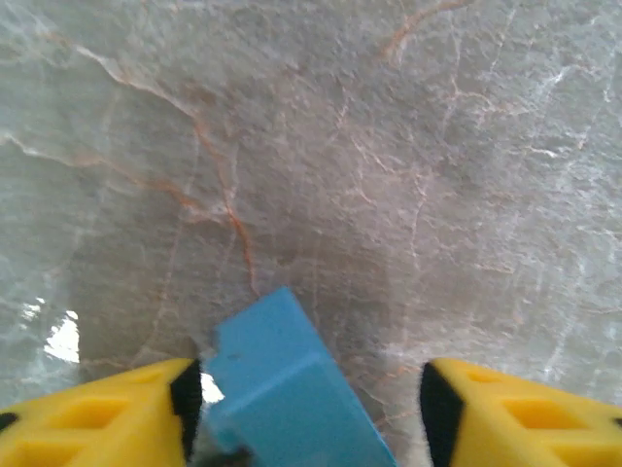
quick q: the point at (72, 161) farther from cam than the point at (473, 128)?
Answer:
no
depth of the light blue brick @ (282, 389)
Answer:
The light blue brick @ (282, 389) has a depth from the camera of 0.063 metres.
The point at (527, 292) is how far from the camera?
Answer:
The distance between the lens and the point at (527, 292) is 0.113 metres.
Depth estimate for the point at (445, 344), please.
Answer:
The point at (445, 344) has a depth from the camera of 0.110 metres.
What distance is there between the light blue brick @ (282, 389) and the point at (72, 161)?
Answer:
The point at (72, 161) lies at a distance from the light blue brick @ (282, 389) of about 0.060 metres.
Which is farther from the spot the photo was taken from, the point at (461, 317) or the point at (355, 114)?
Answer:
Between the point at (355, 114) and the point at (461, 317), the one that lies farther from the camera is the point at (461, 317).
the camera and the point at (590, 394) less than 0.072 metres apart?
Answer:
no
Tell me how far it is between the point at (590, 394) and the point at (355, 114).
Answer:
The point at (355, 114) lies at a distance from the point at (590, 394) of about 0.128 metres.
